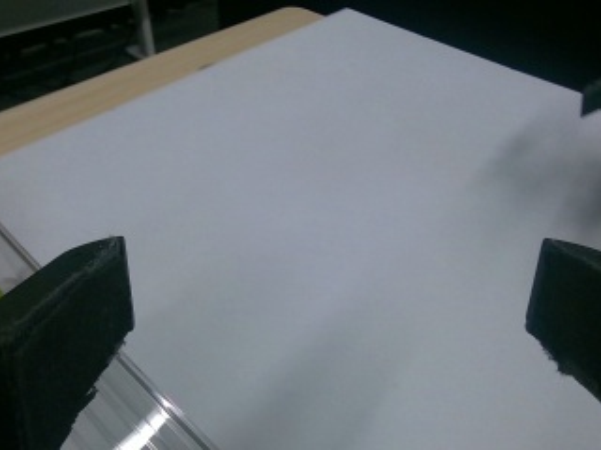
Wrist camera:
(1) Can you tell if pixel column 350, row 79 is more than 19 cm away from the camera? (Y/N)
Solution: Y
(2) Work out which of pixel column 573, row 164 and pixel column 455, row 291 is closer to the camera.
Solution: pixel column 455, row 291
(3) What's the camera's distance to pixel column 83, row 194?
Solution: 29.4 cm
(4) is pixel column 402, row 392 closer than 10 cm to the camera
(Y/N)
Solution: N
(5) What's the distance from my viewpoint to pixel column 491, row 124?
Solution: 41.5 cm
